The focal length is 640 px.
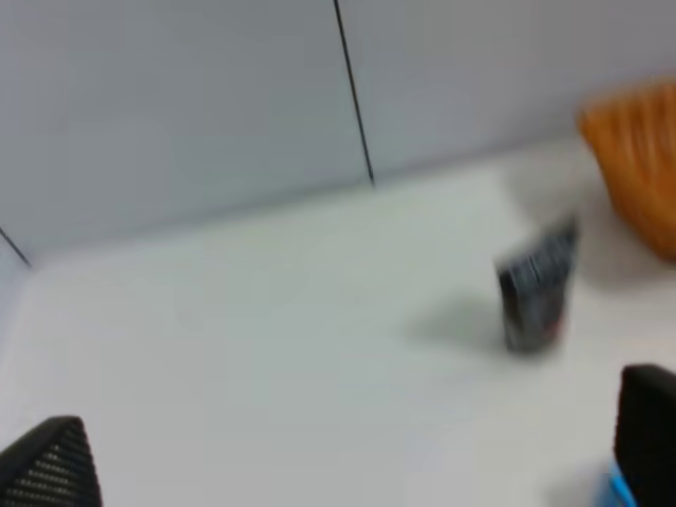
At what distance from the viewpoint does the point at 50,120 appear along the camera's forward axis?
0.627 meters

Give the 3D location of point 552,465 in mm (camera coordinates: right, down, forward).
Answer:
(148, 147, 456)

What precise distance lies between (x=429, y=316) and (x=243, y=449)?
0.634 ft

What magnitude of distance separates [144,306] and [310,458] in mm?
244

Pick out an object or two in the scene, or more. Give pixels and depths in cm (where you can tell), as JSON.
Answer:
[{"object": "basket", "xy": [635, 157]}, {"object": "black tube", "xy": [537, 288], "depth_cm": 44.5}]

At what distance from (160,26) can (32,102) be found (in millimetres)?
149

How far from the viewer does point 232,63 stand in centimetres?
60.9

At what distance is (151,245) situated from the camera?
27.22 inches

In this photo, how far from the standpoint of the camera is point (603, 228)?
61.1cm

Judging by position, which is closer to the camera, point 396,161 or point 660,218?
point 660,218

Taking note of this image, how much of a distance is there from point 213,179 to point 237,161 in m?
0.034

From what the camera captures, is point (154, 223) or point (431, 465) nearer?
point (431, 465)

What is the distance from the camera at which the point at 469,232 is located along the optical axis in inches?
24.94

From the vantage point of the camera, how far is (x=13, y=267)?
2.280 feet

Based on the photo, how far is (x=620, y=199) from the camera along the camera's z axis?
575 millimetres

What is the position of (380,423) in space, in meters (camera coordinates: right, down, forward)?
(0.029, 0.128, 0.497)

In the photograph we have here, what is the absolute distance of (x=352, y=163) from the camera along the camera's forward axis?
706mm
